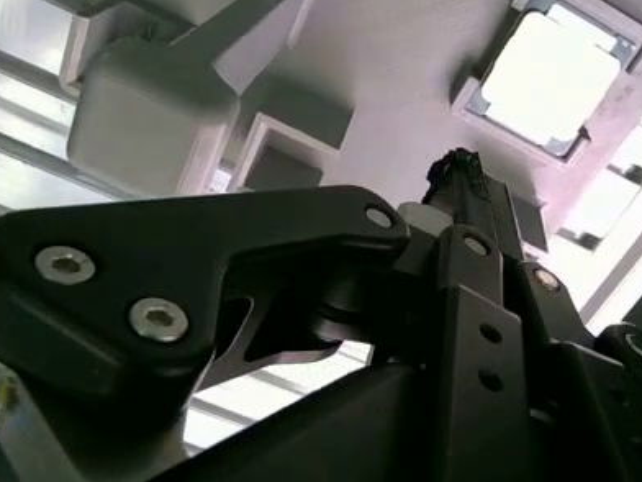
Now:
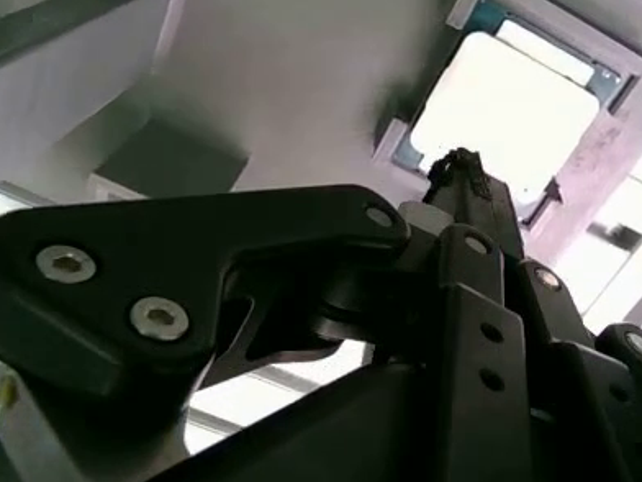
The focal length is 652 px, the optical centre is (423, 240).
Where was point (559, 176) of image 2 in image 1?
[588, 122]
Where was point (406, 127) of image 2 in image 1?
[478, 83]
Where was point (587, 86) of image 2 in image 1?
[611, 51]
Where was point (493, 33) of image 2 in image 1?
[545, 13]
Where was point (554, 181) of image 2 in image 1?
[584, 126]
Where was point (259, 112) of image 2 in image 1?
[365, 73]
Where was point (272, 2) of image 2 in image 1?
out of view
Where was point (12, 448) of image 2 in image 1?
on the gripper
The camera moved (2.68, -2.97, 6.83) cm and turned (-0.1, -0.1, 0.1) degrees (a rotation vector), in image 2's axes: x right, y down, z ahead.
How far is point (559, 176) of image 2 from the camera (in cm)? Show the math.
In image 1: (588, 122)
Lens distortion: small
Corrected for the turn = (588, 122) rotated by (0.1, 0.1, -0.1) degrees = (589, 120)
Shift in y = 120 - 176 = -56 px
Pixels from centre = 120 - 240 = -120 px
Depth = (focal length * move down - pixels from centre * move ahead) / shift = (652 * (-2.97) - (-120) * 6.83) / (-56) = (-1936.44 - (-819.6)) / (-56) = -1116.84 / (-56) = 19.9 cm
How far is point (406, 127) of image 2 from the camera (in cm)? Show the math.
In image 1: (478, 83)
Lens distortion: small
Corrected for the turn = (478, 83) rotated by (0.1, 0.1, -0.1) degrees = (479, 82)
Shift in x = 479 - 406 = 73 px
Pixels from centre = 479 - 423 = 56 px
Depth = (focal length * move right - pixels from centre * move ahead) / shift = (652 * 2.68 - 56 * 6.83) / 73 = (1747.36 - 382.48) / 73 = 1364.88 / 73 = 18.7 cm
